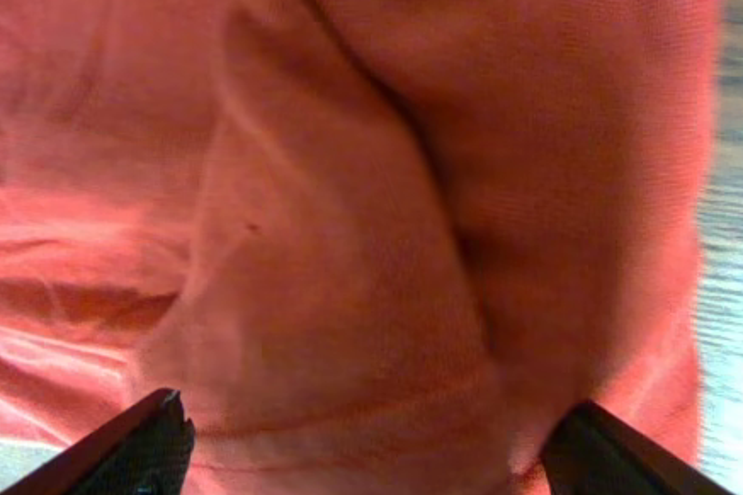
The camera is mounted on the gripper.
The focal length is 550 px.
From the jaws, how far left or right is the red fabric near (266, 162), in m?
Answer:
0.020 to the left
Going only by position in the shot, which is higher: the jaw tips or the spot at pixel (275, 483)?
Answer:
the jaw tips
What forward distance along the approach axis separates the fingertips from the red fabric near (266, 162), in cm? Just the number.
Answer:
3.2
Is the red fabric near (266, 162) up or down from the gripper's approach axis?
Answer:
up
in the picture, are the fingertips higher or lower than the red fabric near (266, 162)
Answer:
lower
